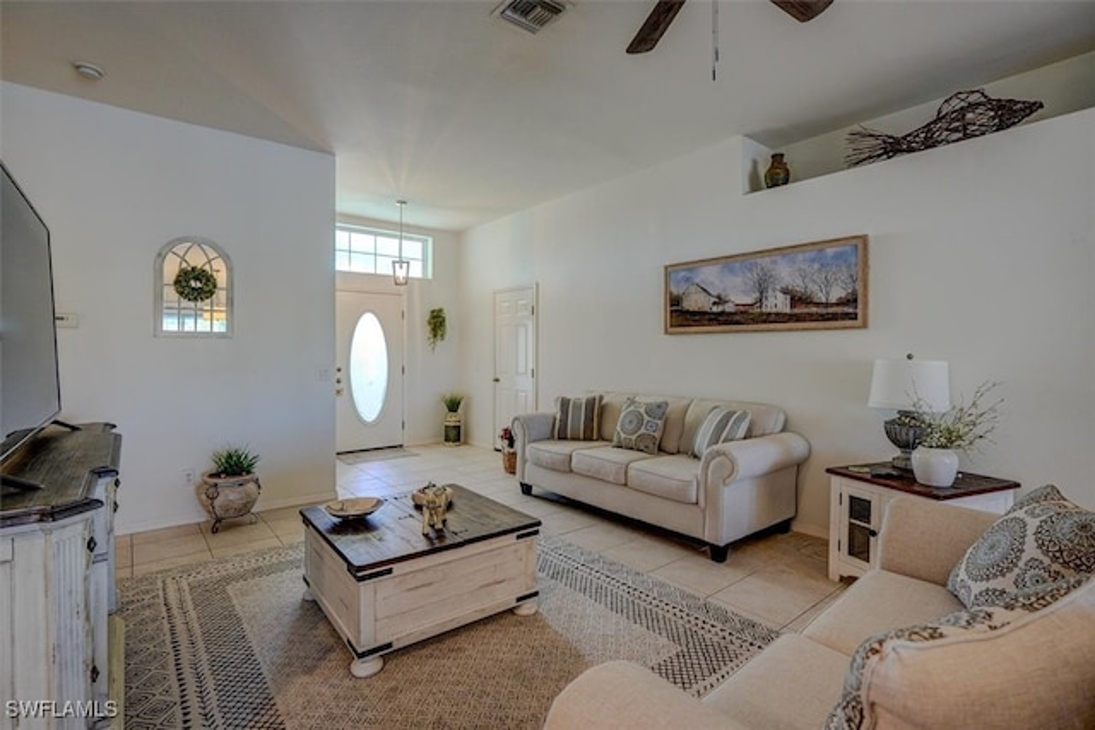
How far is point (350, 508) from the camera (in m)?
2.56
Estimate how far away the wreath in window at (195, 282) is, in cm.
380.3
